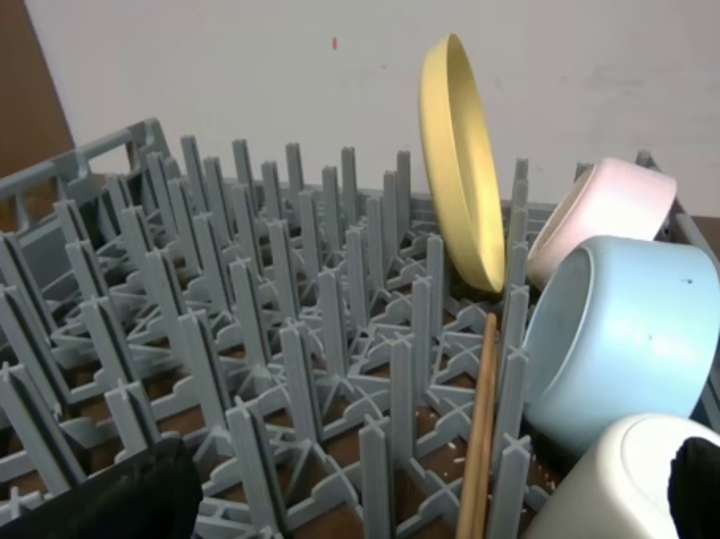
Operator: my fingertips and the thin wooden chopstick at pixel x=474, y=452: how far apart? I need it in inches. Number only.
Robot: 7.1
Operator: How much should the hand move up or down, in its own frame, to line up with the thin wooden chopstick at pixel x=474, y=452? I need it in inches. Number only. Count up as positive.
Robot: -4.8
